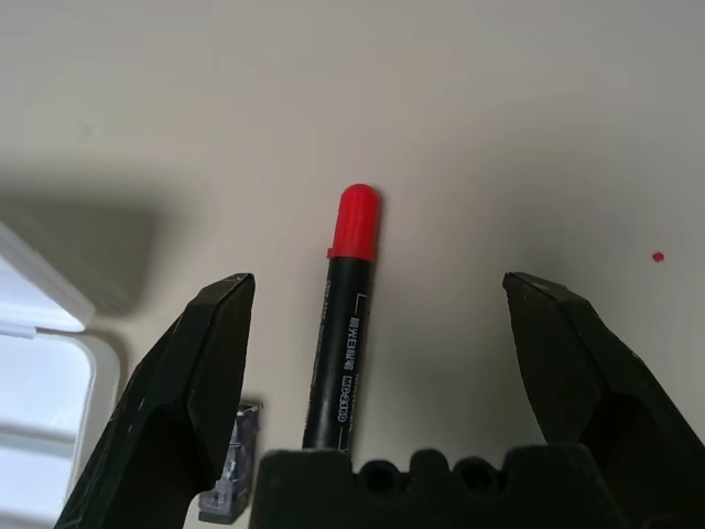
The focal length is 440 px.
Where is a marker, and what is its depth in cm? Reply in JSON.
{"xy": [350, 256], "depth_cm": 18.1}
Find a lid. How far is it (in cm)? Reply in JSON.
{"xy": [38, 298], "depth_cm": 16.7}
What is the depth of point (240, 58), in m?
0.21
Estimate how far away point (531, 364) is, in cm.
10.7
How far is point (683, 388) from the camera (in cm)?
16.5
